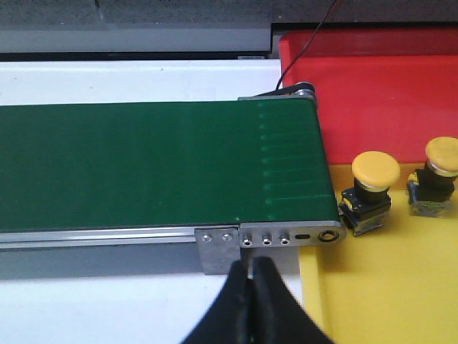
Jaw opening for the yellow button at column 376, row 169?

4 cm

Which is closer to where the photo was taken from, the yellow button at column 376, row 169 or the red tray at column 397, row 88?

the yellow button

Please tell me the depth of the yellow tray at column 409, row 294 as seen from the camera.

33 cm

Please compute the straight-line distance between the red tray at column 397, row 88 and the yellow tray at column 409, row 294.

29 cm

